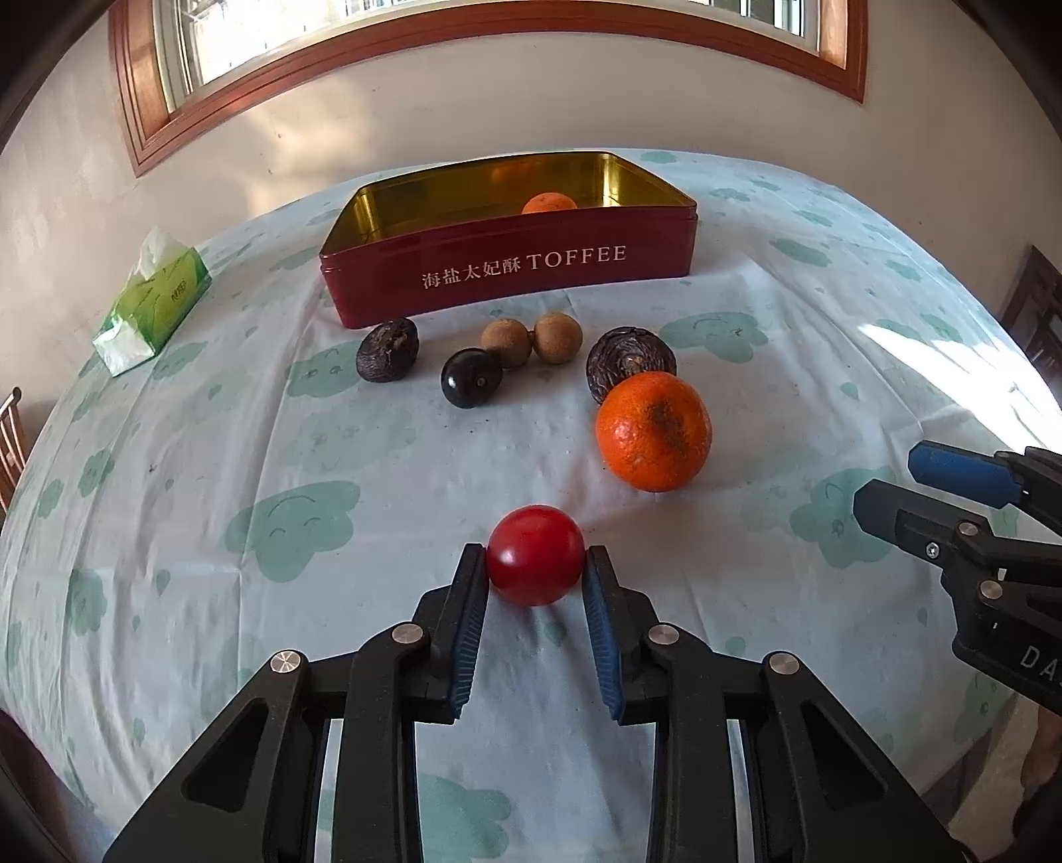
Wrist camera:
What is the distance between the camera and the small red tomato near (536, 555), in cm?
10.5 cm
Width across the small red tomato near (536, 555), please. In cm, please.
2.7 cm
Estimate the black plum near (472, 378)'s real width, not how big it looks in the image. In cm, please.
2.8 cm
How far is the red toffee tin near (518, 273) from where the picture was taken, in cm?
22.2 cm
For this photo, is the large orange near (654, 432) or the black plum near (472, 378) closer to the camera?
the large orange
